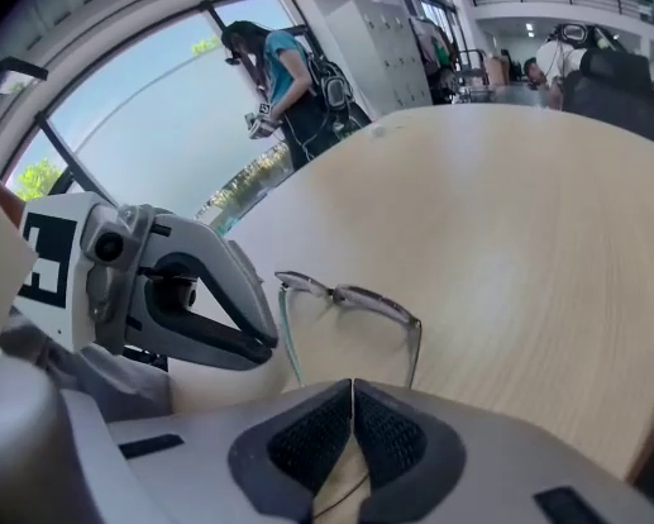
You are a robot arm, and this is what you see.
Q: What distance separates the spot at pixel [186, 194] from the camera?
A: 1508 mm
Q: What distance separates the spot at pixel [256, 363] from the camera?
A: 117 mm
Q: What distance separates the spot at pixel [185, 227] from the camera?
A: 118 mm
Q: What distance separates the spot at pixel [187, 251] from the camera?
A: 115 mm
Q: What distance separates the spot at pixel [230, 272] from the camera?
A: 122 mm
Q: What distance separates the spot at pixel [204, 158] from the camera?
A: 1459 mm
